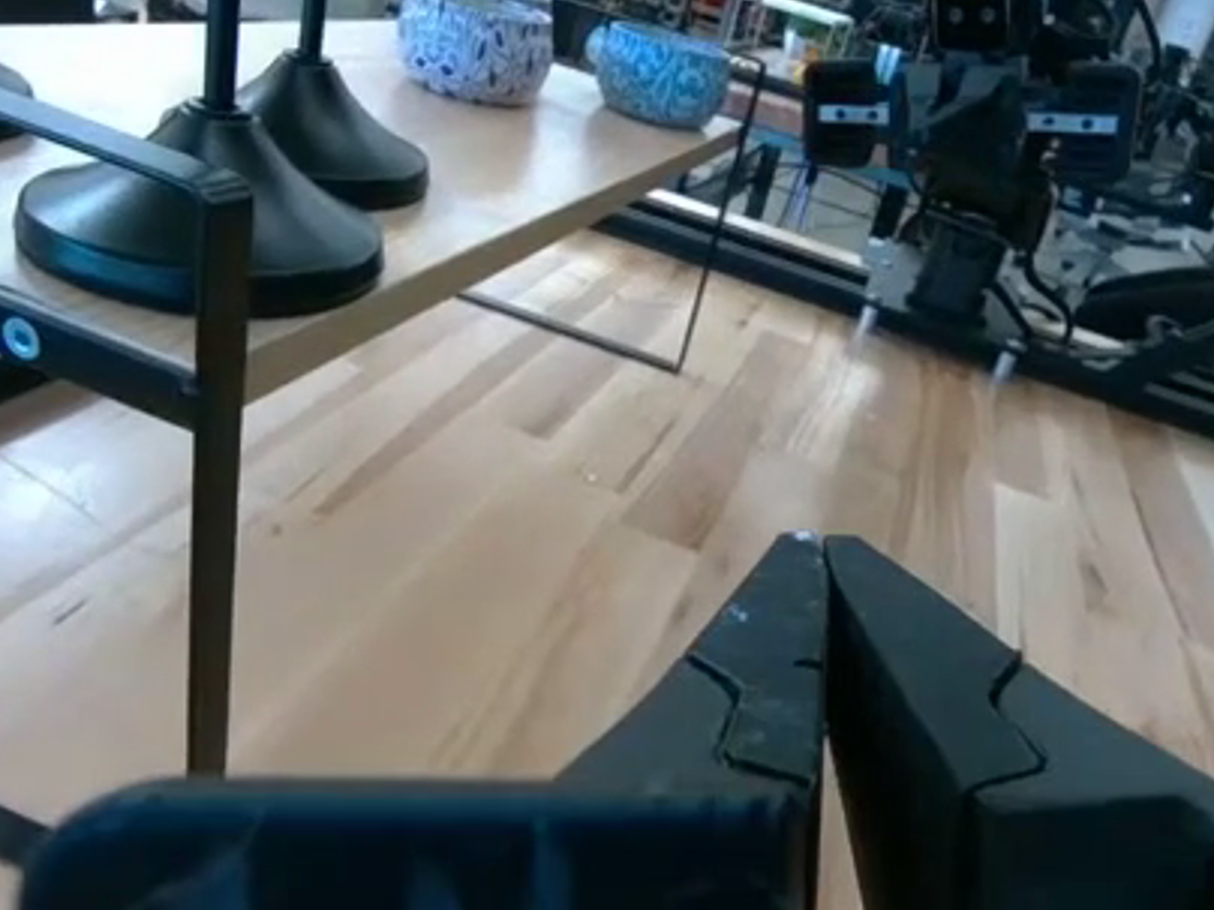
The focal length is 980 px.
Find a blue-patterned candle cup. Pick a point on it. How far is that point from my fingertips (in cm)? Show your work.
Where the fingertips would meet: at (817, 600), depth ~ 11.0 cm
Blue-patterned candle cup: at (476, 40), depth ~ 38.6 cm
Forward = object depth - fingertip depth = 38.6 - 11.0 = 27.6 cm
Right of the fingertips ~ -11.0 cm
Down from the fingertips ~ -17.4 cm
Straight-line distance = sqrt(forward**2 + right**2 + down**2) = sqrt(27.6**2 + (-11.0)**2 + (-17.4)**2) = 34.4 cm
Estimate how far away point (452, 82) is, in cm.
39.2
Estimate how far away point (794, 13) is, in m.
2.238
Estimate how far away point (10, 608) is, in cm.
30.0
